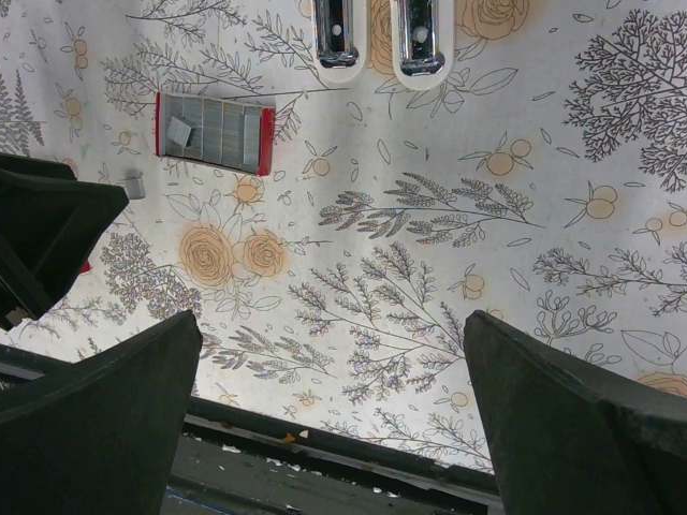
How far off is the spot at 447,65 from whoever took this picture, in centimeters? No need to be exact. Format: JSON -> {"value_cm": 20}
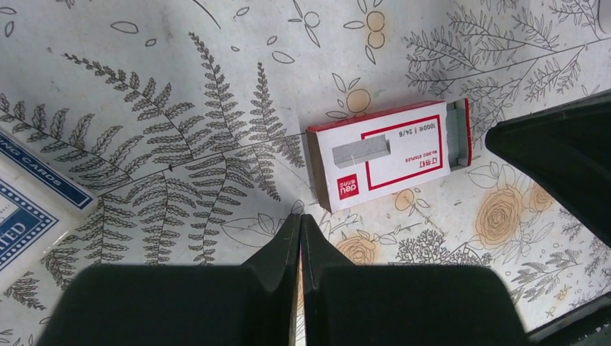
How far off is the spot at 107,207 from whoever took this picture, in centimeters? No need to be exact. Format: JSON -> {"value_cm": 12}
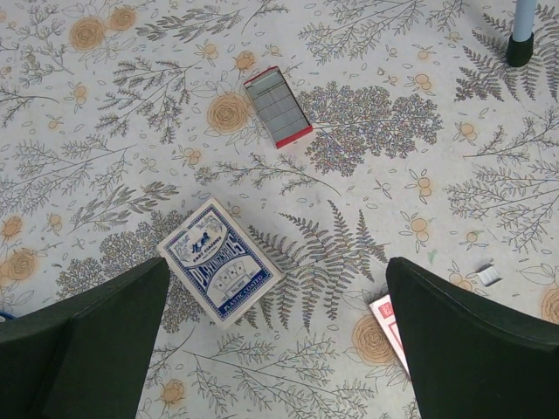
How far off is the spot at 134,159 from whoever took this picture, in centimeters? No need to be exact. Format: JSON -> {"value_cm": 36}
